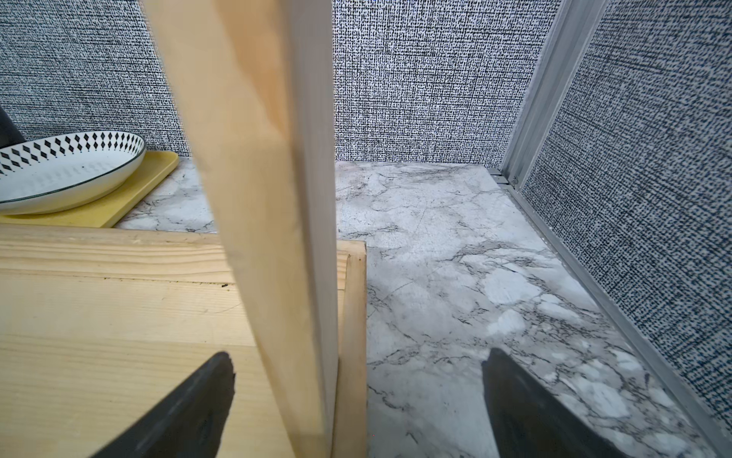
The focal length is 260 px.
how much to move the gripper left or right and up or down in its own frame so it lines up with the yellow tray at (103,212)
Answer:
left 32.2cm and down 4.5cm
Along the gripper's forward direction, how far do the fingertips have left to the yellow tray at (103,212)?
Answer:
roughly 22.8cm
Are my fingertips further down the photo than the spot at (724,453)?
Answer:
no
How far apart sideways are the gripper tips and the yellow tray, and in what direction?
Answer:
left 32.2cm
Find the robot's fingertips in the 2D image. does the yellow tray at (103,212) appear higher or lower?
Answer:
higher
